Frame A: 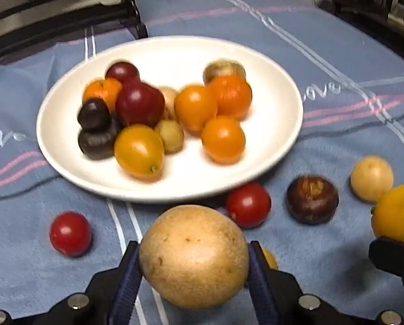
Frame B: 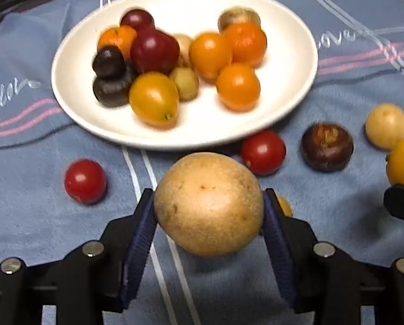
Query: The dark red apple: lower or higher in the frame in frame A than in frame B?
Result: lower
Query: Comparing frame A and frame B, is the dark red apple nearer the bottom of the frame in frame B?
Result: no
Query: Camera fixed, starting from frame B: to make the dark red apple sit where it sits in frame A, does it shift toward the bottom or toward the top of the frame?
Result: toward the bottom
